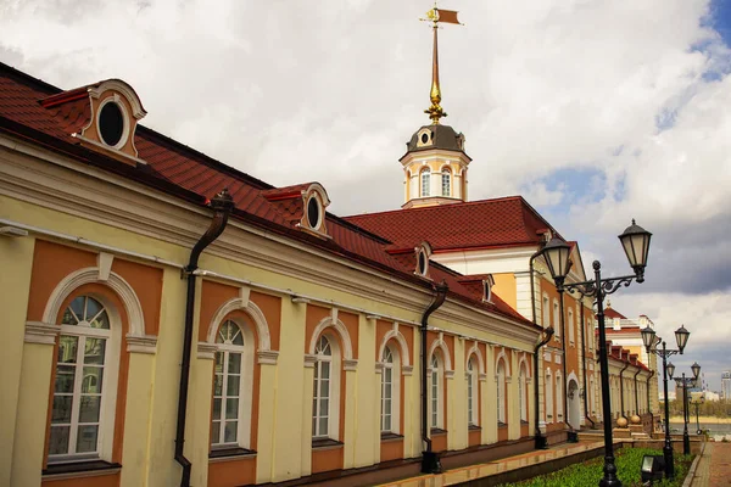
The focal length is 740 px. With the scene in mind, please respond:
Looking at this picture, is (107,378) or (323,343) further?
(323,343)

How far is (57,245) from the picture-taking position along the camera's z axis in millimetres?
8477

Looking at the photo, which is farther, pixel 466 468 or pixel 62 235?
pixel 466 468

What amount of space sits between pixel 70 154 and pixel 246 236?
139 inches

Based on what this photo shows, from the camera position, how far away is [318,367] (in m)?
13.9

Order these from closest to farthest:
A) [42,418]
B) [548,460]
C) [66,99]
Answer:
[42,418]
[66,99]
[548,460]

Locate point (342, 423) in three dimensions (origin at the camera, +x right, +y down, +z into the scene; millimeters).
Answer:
(-434, 3462, 14188)

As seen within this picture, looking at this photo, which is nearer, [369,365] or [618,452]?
[369,365]

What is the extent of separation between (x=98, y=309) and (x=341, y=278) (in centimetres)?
565

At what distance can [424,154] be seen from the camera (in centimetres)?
3762

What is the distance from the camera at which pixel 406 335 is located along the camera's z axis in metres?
16.9

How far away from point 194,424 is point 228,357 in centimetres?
138

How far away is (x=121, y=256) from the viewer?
364 inches

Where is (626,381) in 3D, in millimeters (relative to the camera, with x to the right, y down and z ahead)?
(19287, 10205, 54344)

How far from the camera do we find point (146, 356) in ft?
31.4

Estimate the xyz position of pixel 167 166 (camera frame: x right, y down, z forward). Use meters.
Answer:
(-3.09, -1.21, 11.48)

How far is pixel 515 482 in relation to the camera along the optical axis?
15.3m

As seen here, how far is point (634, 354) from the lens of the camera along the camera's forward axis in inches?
2371

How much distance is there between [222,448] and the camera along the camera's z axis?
11.1m

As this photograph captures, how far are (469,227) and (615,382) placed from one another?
2536 centimetres

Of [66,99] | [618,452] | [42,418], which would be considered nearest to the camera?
[42,418]

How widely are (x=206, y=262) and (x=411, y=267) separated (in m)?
7.67

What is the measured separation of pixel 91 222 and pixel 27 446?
2652 millimetres
